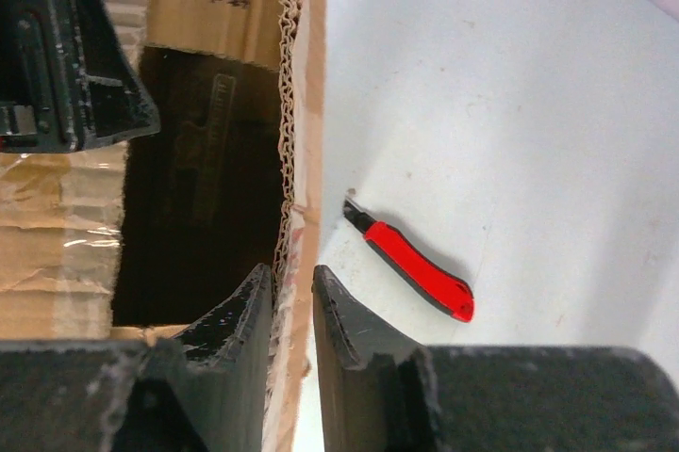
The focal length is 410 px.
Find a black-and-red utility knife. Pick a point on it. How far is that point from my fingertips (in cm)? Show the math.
Where the fingertips would meet: at (291, 275), depth ≈ 14.9 cm
Black-and-red utility knife: at (441, 287), depth ≈ 42.5 cm
Forward = object depth − fingertip depth = 42.5 − 14.9 = 27.6 cm
Right of the fingertips ≈ 15.6 cm
Down from the fingertips ≈ 4.6 cm
Straight-line distance = √(forward² + right² + down²) = √(27.6² + 15.6² + 4.6²) = 32.0 cm
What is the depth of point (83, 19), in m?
0.155
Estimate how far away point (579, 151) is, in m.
0.492
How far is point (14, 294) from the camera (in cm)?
18.8
